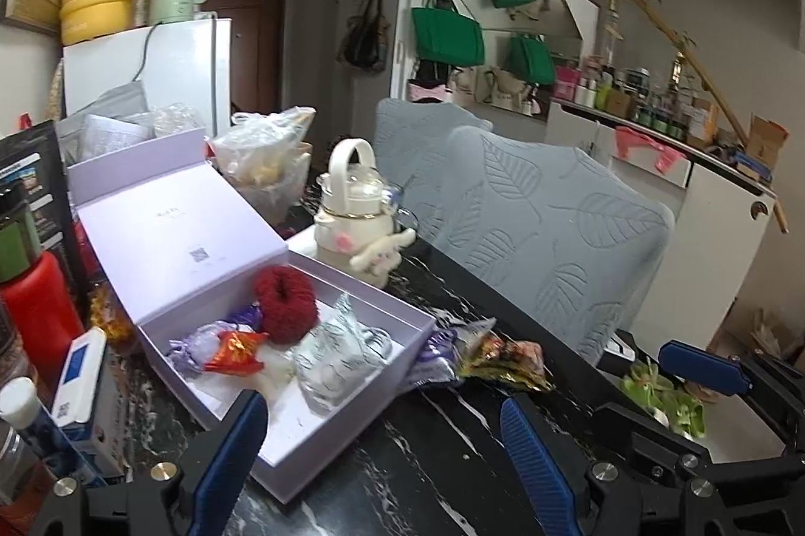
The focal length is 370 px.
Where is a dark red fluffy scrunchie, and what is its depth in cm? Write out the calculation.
Pixel: (285, 294)
Opposite edges: (260, 309), (314, 298)
Apparent size = √((314 - 260)² + (309 - 298)²) = 55 px
Physical size ≈ 6.1 cm
Distance from the camera = focal length · physical size / apparent size = 370 · 6.1 / 55 = 41.0 cm
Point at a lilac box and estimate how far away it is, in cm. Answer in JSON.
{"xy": [181, 247], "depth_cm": 39.6}
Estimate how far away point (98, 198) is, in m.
0.382
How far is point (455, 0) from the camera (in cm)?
168.7
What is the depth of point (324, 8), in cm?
250.8
